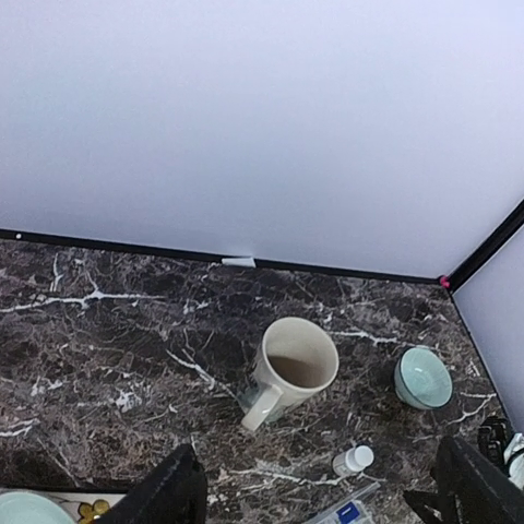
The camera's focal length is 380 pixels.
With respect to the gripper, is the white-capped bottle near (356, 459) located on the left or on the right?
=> right
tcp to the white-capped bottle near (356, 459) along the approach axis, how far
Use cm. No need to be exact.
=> 23 centimetres
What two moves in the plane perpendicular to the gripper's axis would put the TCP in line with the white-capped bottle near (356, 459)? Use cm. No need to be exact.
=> right 5 centimetres, down 31 centimetres
